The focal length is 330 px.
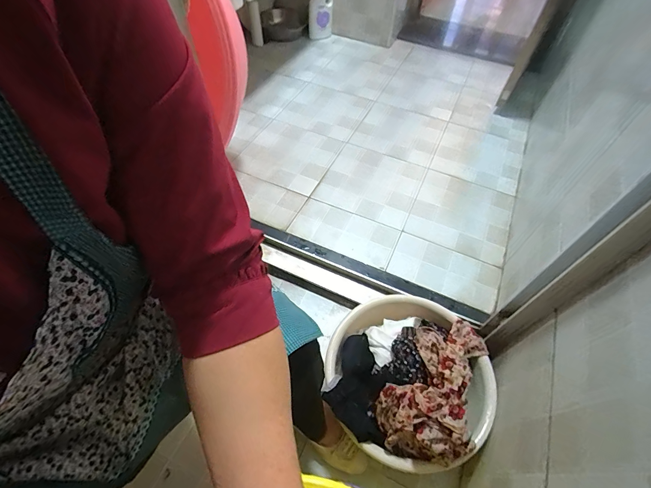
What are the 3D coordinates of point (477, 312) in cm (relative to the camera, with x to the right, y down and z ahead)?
(37.6, 17.0, 81.7)

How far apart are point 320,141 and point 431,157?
0.404 meters

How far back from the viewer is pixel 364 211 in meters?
1.006

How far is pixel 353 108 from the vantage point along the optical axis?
4.386 feet

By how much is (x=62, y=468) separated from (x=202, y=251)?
0.290 meters

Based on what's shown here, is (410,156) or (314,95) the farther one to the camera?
(314,95)

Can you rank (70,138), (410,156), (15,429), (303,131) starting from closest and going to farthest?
(70,138) < (15,429) < (410,156) < (303,131)

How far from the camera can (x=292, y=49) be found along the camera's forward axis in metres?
1.689

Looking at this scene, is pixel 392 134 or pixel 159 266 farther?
pixel 392 134

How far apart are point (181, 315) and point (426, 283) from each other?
71.1 cm

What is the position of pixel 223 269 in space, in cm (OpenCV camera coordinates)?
(-7.7, 1.9, 24.9)

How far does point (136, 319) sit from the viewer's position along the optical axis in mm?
339

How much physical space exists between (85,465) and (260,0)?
2127mm

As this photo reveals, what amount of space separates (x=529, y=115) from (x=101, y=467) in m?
1.627

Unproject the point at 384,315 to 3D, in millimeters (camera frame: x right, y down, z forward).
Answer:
(133, 161, 743)

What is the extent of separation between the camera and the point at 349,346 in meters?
0.667

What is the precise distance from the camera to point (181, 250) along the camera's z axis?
0.240 meters

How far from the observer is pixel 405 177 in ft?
3.660

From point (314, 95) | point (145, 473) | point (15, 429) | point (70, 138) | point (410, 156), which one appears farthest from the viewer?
point (314, 95)

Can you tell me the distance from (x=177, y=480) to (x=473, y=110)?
147.5 centimetres

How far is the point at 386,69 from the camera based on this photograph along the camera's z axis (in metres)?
1.547

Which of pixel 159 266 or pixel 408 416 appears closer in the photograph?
pixel 159 266

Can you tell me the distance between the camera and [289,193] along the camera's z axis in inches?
40.78
